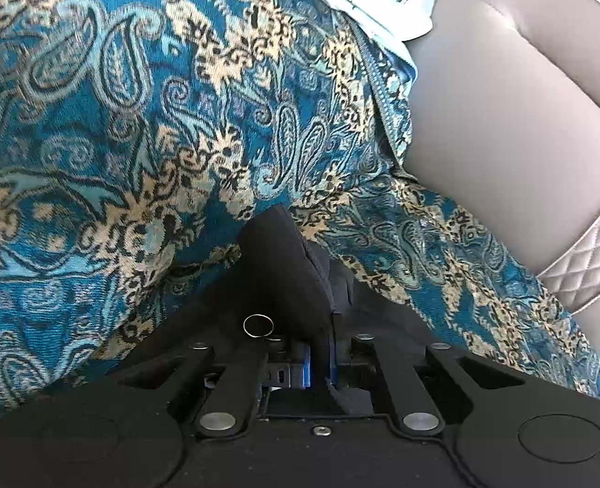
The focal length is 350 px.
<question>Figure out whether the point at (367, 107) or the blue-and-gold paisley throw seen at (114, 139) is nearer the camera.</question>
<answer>The blue-and-gold paisley throw seen at (114, 139)</answer>
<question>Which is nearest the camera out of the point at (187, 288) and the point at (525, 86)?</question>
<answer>The point at (187, 288)</answer>
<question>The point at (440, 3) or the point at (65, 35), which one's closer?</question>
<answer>The point at (65, 35)</answer>
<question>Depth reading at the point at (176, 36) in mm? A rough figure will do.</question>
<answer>171 millimetres</answer>
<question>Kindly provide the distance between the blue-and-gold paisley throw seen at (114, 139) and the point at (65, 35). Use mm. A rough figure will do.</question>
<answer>68 millimetres</answer>
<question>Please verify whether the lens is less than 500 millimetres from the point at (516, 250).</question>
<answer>Yes</answer>
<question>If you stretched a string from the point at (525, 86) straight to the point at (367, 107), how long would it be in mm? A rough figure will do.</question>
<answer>203 millimetres</answer>
